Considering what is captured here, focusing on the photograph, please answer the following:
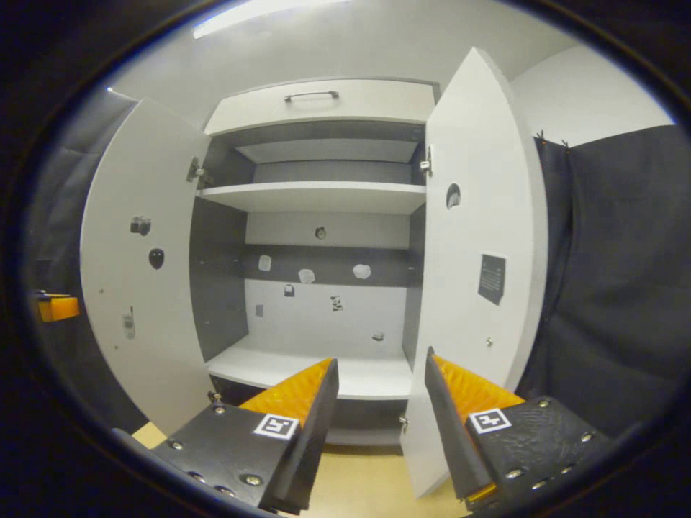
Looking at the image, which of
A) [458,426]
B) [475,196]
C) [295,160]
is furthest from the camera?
[295,160]

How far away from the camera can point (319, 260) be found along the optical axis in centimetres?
58.2

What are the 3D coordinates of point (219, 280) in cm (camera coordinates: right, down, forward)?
(-29.2, 5.4, 47.5)

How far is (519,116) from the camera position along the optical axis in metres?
0.096

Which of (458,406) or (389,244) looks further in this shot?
(389,244)

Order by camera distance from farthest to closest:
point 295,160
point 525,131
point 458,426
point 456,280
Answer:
1. point 295,160
2. point 456,280
3. point 525,131
4. point 458,426

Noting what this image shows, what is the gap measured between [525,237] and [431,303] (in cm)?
21.0

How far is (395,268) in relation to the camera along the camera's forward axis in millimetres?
569

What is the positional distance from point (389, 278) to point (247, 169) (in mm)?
480

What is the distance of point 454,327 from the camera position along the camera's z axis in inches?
8.23

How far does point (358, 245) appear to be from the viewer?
57.2cm

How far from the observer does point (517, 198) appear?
0.112m

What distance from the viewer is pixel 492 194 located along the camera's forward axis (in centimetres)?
14.4

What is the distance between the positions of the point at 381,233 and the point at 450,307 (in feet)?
1.195

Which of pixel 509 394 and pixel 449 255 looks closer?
pixel 509 394

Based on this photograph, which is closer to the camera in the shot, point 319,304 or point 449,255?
point 449,255

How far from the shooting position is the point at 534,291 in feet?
0.327

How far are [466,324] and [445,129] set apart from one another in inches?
10.59

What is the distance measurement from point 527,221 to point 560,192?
95.1 cm

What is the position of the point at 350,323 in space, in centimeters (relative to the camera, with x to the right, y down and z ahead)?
(1.1, 19.2, 58.6)

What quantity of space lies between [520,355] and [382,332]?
1.652ft

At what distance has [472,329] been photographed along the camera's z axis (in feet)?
0.554

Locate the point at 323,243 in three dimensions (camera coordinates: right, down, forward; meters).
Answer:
(-0.056, -0.044, 0.577)
